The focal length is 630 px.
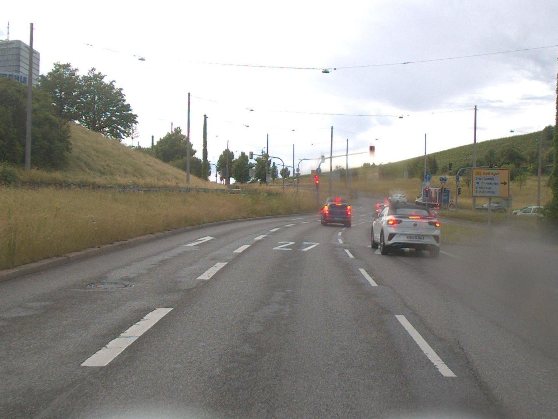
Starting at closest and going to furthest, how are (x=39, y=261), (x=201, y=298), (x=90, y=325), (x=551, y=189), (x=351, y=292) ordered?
1. (x=90, y=325)
2. (x=201, y=298)
3. (x=351, y=292)
4. (x=39, y=261)
5. (x=551, y=189)

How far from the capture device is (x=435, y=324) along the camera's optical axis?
8059 mm

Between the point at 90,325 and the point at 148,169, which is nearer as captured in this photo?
the point at 90,325

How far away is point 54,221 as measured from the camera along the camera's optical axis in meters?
13.9

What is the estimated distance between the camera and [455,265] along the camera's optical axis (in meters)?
16.5

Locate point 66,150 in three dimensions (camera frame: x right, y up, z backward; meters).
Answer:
(-17.58, 4.67, -52.59)

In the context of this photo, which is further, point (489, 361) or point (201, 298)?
point (201, 298)

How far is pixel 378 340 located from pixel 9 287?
253 inches

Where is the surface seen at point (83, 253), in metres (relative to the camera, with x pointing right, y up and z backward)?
(-4.61, -0.99, -15.02)

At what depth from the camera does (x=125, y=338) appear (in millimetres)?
6917

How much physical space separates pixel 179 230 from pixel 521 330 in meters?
19.2

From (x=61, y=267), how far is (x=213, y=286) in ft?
13.6

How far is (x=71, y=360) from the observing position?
19.7 feet

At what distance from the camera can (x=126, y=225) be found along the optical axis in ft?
61.2

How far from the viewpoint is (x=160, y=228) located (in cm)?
2347

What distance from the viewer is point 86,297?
9624 mm

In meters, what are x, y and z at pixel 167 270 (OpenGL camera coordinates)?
(-2.33, -1.22, -13.23)

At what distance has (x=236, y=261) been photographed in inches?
600

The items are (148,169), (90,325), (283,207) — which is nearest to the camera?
(90,325)

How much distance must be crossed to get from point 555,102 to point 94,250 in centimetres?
3085

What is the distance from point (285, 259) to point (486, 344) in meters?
9.61

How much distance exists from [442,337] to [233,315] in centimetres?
282

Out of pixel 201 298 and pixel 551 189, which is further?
pixel 551 189
